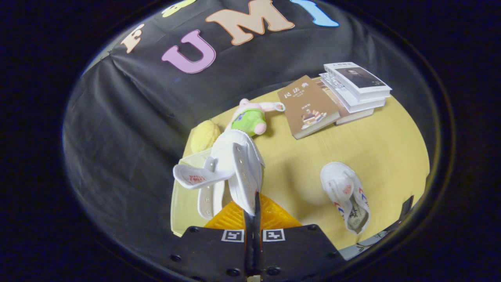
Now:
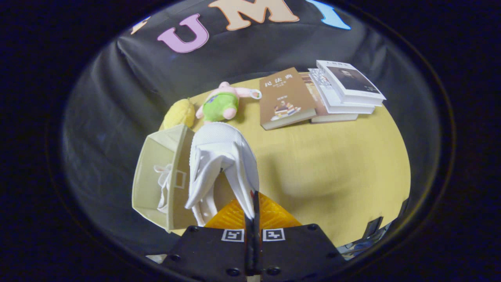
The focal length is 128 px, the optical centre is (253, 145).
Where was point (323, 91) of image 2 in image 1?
[340, 94]
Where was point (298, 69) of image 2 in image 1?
[310, 76]
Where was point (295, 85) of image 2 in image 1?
[314, 93]
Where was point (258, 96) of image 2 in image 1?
[282, 108]
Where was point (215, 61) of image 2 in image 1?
[228, 79]
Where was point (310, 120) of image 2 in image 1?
[335, 123]
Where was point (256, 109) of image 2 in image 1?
[282, 121]
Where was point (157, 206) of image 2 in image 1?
hidden
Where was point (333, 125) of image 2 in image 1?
[355, 124]
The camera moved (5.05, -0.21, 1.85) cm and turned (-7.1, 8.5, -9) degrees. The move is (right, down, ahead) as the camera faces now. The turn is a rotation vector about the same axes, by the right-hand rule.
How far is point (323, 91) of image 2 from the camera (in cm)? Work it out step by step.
In image 1: (340, 94)
Lens distortion: too large to triangulate
Depth by eye ≈ 31.0 cm
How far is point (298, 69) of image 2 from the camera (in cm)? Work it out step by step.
In image 1: (310, 76)
Lens distortion: too large to triangulate
Depth by eye ≈ 55.4 cm
